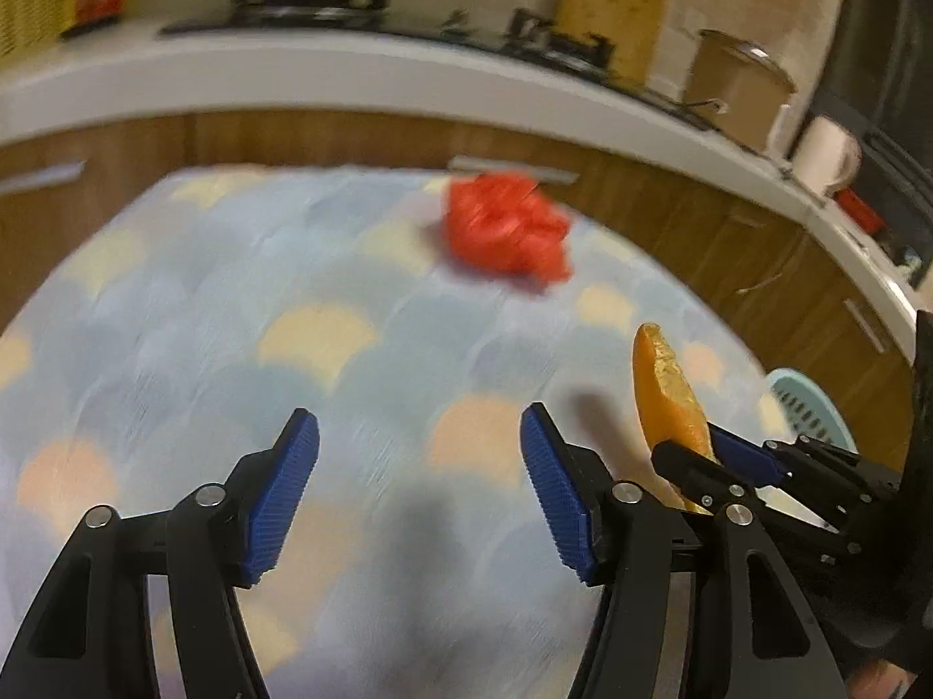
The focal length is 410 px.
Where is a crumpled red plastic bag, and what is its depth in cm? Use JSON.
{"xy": [507, 230], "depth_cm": 24.0}
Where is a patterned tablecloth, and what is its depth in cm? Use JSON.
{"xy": [222, 305], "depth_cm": 19.5}
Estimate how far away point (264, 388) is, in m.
0.171
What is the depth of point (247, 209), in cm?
24.8
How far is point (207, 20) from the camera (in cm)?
30.2
